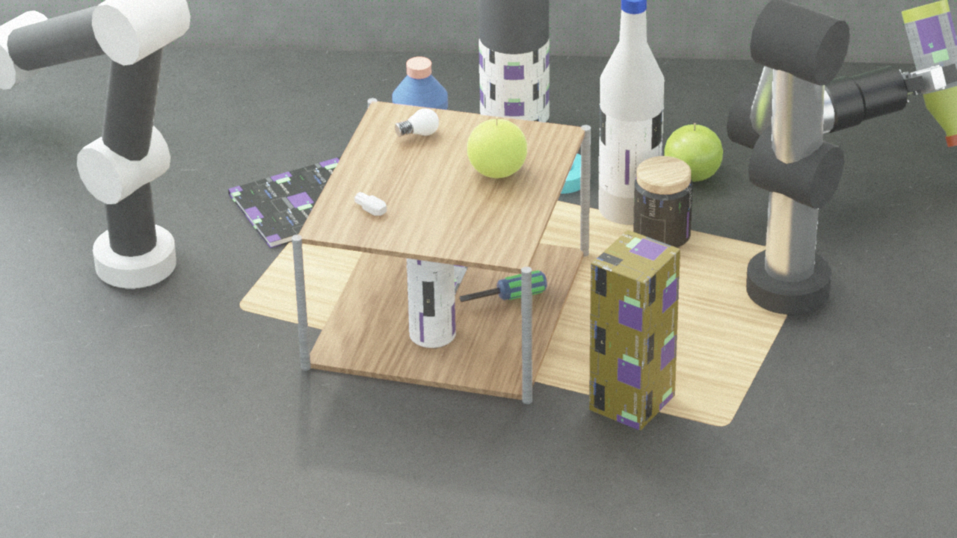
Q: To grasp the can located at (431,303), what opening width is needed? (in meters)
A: Close to 0.05 m.
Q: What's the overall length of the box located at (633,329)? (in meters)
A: It's about 0.22 m long.
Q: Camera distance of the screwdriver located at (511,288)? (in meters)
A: Its depth is about 2.96 m.
